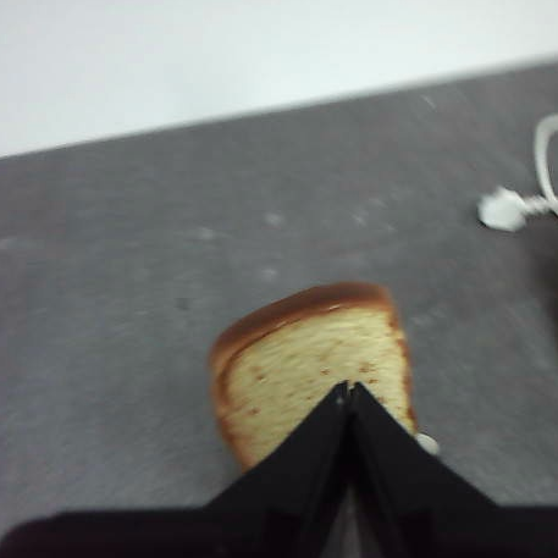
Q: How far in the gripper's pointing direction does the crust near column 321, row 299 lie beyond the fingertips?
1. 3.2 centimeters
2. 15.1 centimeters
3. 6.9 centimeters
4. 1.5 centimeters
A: 2
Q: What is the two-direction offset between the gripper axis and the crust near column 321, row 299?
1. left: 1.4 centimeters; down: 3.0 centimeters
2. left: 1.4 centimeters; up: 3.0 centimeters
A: 1
